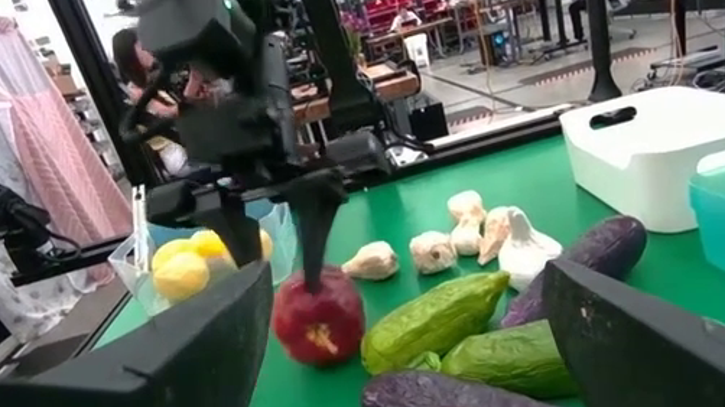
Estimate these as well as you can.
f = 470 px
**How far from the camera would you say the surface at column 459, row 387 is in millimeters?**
The depth is 276 mm.

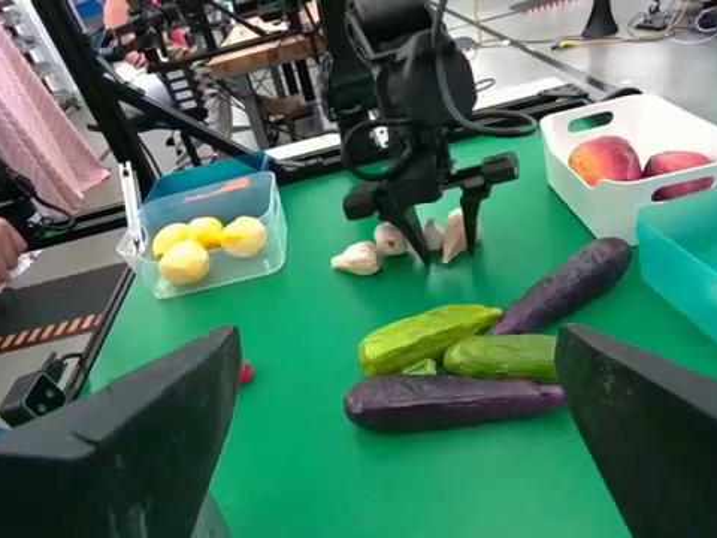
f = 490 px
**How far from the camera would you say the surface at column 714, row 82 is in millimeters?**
The depth is 2931 mm.

